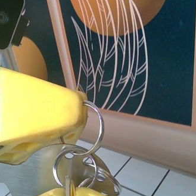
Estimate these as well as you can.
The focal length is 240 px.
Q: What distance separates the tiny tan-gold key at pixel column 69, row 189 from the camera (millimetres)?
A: 84 millimetres, roughly.
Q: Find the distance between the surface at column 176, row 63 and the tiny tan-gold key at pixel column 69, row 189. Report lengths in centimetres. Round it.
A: Approximately 44 centimetres.
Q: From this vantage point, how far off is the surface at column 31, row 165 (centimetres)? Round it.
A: 10 centimetres or so.
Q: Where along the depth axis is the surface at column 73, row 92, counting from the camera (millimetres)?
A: I'd estimate 100 millimetres.
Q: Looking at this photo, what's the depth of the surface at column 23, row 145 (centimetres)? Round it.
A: Roughly 10 centimetres from the viewpoint.
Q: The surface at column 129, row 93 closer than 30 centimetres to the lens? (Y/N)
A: N
